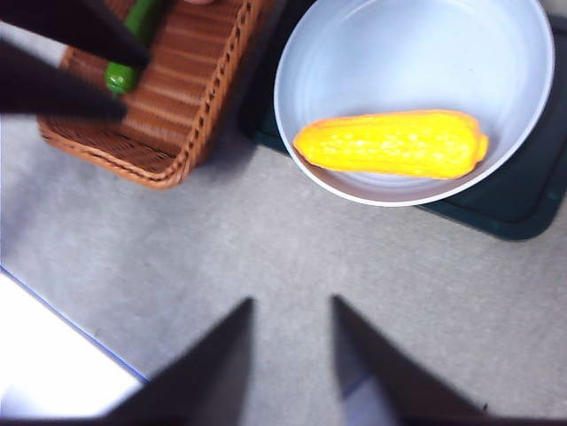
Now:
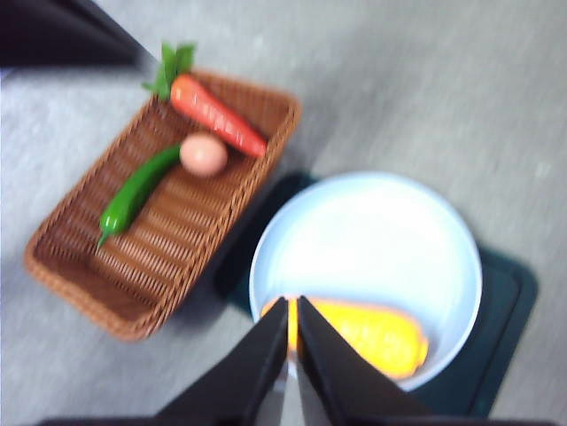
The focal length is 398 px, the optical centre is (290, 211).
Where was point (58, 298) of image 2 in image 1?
[89, 167]
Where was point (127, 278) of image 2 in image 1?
[148, 134]
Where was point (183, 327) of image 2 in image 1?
[218, 174]
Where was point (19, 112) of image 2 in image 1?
out of view
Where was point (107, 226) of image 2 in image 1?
[114, 83]
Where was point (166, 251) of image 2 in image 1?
[179, 99]
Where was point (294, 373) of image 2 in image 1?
[338, 197]
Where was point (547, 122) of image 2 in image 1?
out of view
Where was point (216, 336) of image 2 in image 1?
[252, 176]
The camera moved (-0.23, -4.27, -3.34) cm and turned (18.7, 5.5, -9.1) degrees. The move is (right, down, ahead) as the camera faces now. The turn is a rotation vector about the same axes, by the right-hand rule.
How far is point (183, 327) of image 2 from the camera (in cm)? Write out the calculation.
Match in image 1: (218, 174)
Lens distortion: small
Corrected for the turn = (218, 174) rotated by (-18.7, -5.5, 9.1) degrees = (172, 291)
Disparity in y = 291 − 327 = -36 px
Pixels from centre = 291 − 211 = 80 px
Depth = (focal length × move down − pixels from centre × move ahead) / disparity = (398 × (-4.27) − 80 × (-3.34)) / (-36) = (-1699.46 − (-267.2)) / (-36) = -1432.26 / (-36) = 39.8 cm
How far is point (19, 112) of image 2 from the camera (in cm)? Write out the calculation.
Match in image 1: out of view, so can't triangulate
Depth by eye ≈ 65.2 cm
